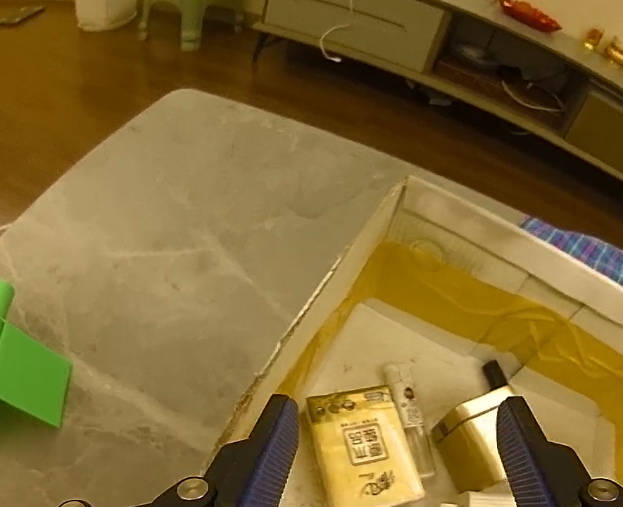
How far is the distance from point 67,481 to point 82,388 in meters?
0.064

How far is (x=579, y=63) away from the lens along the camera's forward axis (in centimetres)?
105.1

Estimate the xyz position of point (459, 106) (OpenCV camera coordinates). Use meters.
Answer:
(0.544, -0.574, 1.535)

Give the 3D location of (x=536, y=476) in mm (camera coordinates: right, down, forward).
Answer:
(49, 50, 79)

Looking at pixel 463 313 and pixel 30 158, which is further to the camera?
pixel 30 158

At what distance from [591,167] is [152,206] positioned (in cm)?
158.0

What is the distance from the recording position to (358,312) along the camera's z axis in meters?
0.309

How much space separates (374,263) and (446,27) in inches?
48.43

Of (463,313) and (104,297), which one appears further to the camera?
(104,297)

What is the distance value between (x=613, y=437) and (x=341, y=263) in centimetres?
25.2

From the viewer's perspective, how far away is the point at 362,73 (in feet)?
5.282

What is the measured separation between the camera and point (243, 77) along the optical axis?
4.958ft

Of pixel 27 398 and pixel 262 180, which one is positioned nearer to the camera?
pixel 27 398

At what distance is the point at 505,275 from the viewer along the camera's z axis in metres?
0.237

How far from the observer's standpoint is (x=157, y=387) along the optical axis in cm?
26.0

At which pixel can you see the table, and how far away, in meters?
(175, 248), 0.337 meters

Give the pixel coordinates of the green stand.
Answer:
(13, 368)

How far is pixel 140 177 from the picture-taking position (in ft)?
1.276

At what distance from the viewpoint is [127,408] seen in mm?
248
